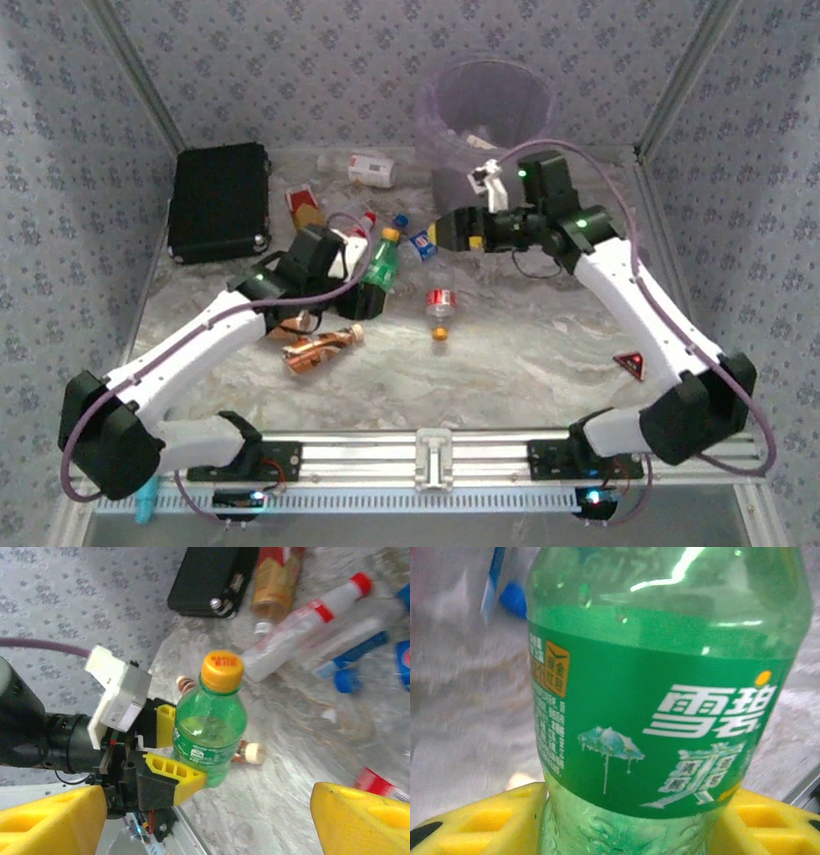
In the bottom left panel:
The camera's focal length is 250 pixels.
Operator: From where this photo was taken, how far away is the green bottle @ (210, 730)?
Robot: 7.8 inches
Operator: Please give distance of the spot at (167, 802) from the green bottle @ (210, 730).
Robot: 3.3 inches
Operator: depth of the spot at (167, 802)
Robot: 8.9 inches
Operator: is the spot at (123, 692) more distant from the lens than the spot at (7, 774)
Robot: no
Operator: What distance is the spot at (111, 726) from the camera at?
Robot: 8.0 inches
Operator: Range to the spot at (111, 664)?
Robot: 8.0 inches
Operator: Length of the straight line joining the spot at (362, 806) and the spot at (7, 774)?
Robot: 32.4 inches
